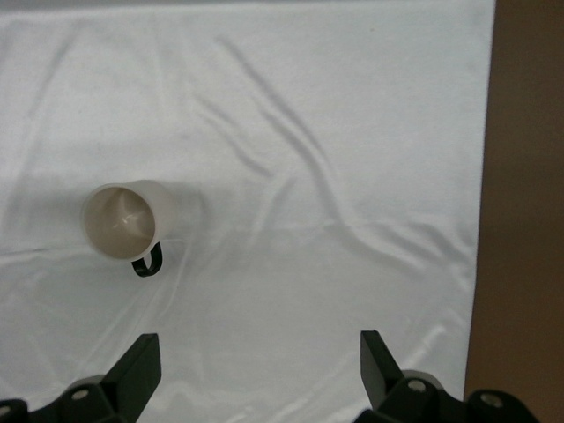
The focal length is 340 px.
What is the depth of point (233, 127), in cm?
45.6
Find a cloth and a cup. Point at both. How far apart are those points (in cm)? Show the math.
Cloth: at (310, 129), depth: about 45.5 cm
Cup: at (126, 218), depth: about 48.2 cm
Offset across the image: about 28.5 cm
Depth offset = 48.2 - 45.5 = 2.7 cm
Straight-line distance = sqrt(offset across the image^2 + depth offset^2) = sqrt(28.5^2 + 2.7^2) = 28.6 cm
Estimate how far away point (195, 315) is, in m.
0.511
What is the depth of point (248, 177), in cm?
46.9
